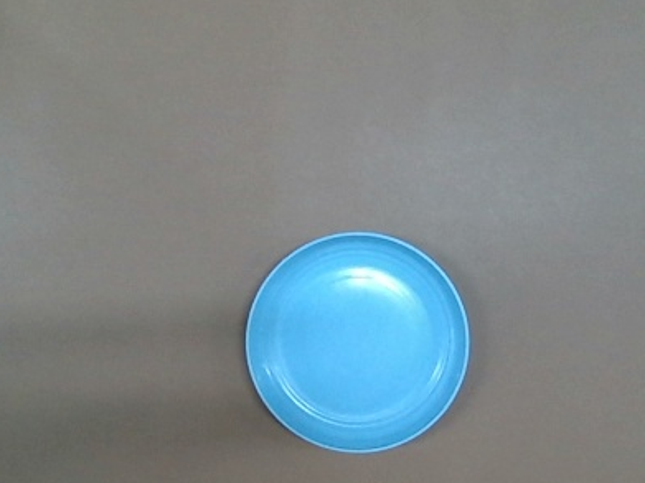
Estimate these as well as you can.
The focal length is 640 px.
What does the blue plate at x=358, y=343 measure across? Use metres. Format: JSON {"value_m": 0.200}
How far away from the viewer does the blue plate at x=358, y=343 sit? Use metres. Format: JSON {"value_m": 0.582}
